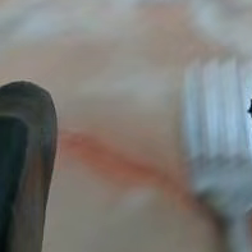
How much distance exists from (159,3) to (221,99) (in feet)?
0.21

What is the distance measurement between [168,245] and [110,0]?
124 millimetres

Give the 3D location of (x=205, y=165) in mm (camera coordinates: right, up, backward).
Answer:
(25, -13, -169)

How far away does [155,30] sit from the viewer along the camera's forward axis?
8.53 inches

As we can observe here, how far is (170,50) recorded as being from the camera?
20.8 centimetres

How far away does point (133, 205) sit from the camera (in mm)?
161

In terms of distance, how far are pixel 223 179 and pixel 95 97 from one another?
5.7cm

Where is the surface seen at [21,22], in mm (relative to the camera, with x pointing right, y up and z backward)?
(-48, 47, -227)

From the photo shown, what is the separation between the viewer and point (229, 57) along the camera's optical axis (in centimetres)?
20.3

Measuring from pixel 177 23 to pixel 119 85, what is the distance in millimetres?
44

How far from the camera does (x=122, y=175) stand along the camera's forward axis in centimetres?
16.9

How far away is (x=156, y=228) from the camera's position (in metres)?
0.16

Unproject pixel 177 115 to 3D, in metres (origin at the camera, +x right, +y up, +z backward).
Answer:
(0.018, 0.004, -0.184)

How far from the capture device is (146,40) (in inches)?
8.37

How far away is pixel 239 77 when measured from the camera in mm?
195

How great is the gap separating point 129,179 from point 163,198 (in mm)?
13

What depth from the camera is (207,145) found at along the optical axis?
0.572 ft
